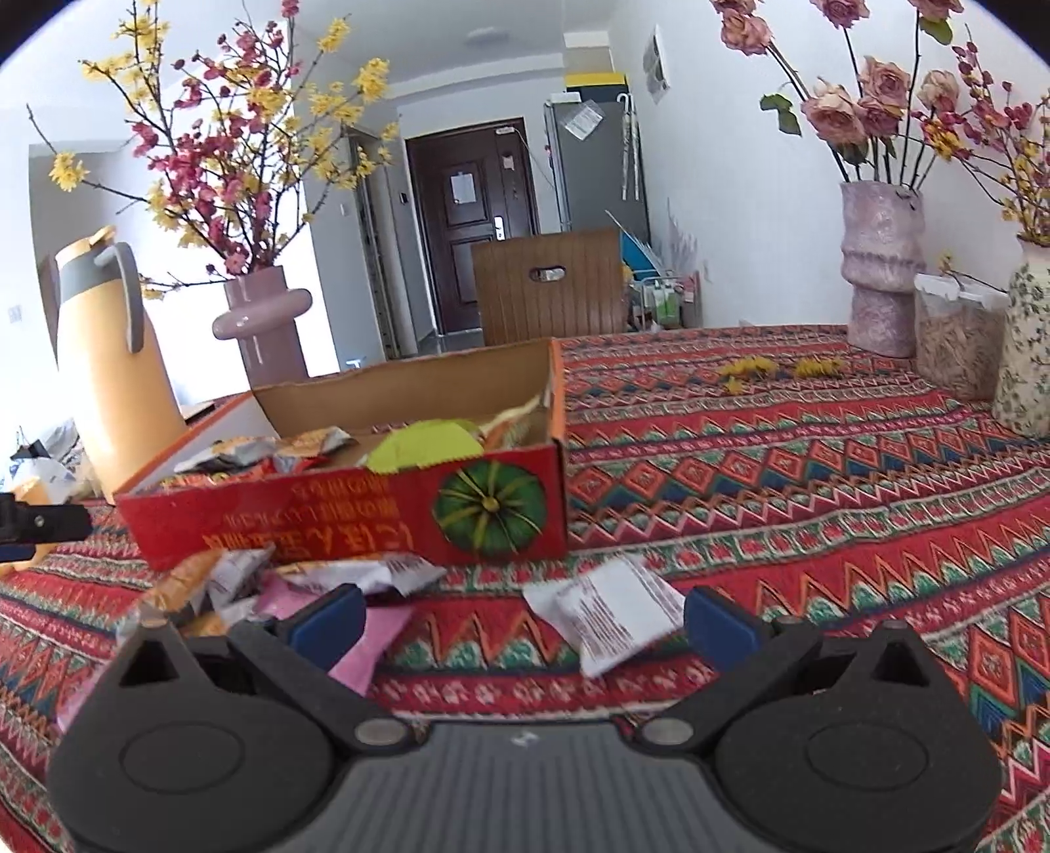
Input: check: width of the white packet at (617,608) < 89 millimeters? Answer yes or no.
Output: yes
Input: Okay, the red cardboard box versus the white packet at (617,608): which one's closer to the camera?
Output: the white packet
